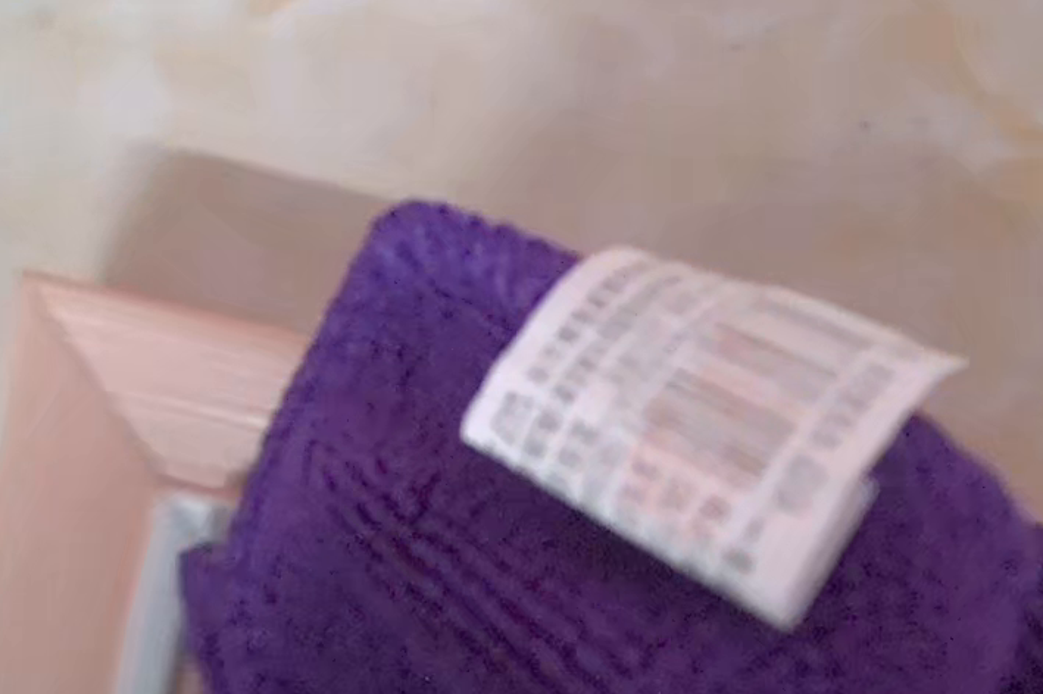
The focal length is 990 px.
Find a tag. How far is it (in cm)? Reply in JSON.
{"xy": [692, 399], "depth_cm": 6.7}
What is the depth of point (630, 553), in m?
0.068
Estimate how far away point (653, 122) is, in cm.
12.4
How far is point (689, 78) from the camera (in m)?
0.124
